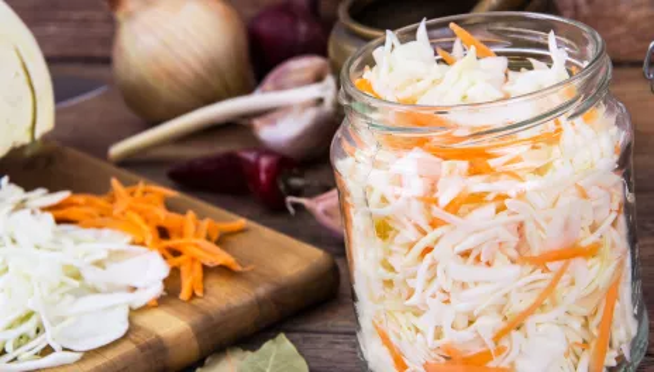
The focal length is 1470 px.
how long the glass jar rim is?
8.6 centimetres.
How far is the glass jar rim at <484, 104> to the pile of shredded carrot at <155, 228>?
18.0 centimetres.
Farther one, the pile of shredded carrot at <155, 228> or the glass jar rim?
The pile of shredded carrot.
